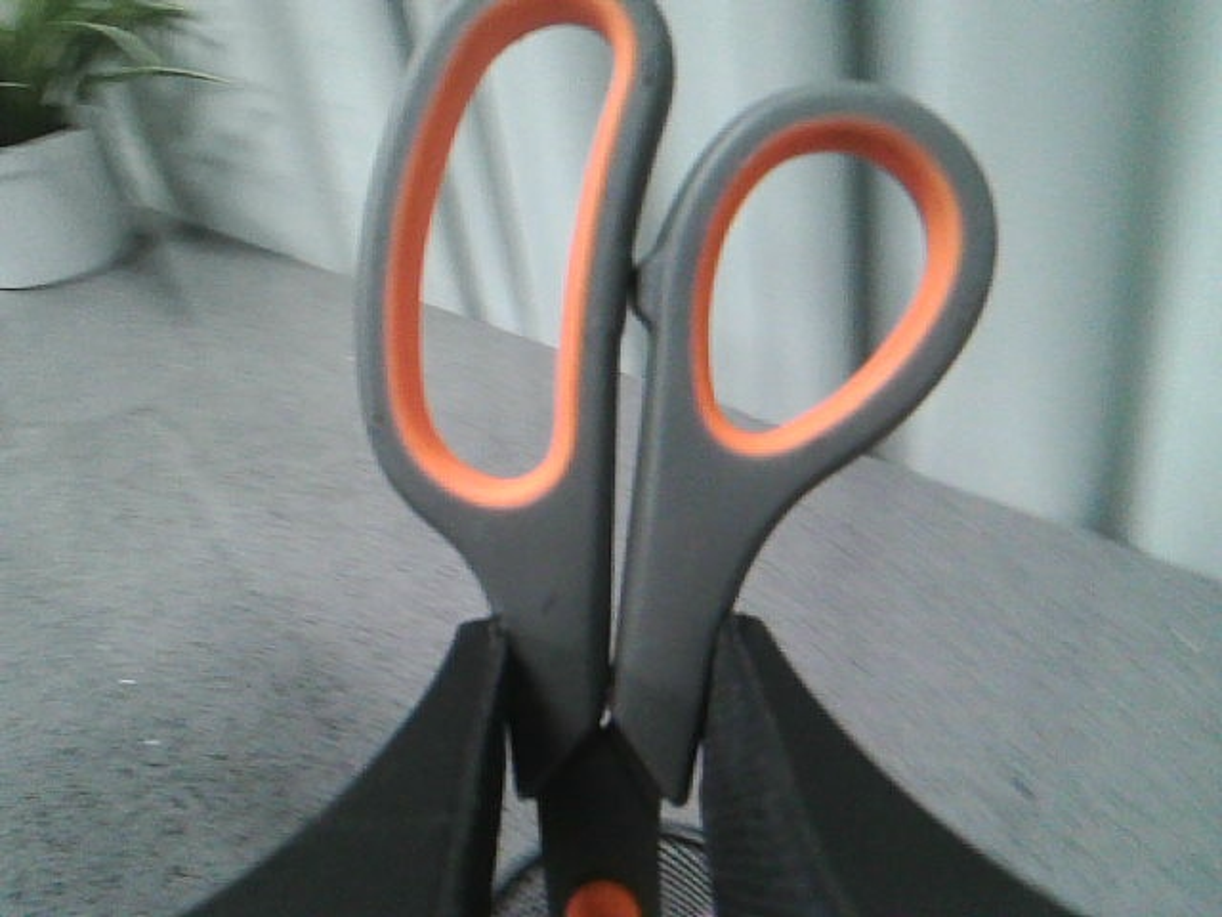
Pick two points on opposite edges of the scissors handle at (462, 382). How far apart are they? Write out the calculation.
True span ≈ 2.8 cm
Opposite edges: (359, 372), (613, 399)
Span in pixels = √((613 - 359)² + (399 - 372)²) = 255 px
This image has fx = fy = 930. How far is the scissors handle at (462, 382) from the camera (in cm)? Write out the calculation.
Distance = focal length × true span / span in pixels = 930 × 2.8 / 255 = 10.2 cm
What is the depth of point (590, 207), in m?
0.100
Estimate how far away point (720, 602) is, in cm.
10.3
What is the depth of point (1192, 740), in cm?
37.8
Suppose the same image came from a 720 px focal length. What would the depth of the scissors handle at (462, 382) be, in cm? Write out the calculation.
Distance = focal length × true span / span in pixels = 720 × 2.8 / 255 = 7.9 cm
